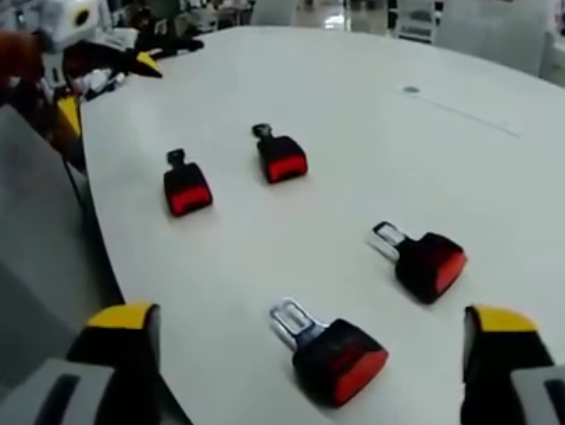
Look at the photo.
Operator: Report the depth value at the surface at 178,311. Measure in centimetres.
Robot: 22.8 centimetres
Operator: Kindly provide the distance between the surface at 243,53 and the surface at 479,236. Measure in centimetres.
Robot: 96.3 centimetres
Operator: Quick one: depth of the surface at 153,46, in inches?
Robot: 41.4 inches
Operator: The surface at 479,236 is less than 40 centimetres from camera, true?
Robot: yes
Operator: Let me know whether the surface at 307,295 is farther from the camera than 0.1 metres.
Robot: yes
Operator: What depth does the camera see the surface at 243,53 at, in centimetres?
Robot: 92.7 centimetres
